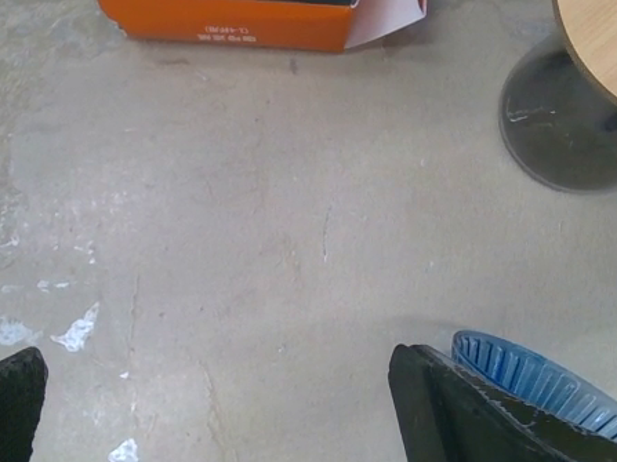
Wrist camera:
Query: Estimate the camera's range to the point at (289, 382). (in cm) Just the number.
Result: 30.7
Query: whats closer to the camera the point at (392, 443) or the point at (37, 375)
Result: point at (37, 375)
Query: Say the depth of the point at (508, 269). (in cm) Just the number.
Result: 32.7
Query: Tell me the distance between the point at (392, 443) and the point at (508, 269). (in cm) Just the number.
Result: 11.1
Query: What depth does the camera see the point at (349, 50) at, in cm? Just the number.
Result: 35.0
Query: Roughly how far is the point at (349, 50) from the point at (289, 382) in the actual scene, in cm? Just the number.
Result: 19.1
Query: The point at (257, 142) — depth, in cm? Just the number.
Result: 33.5
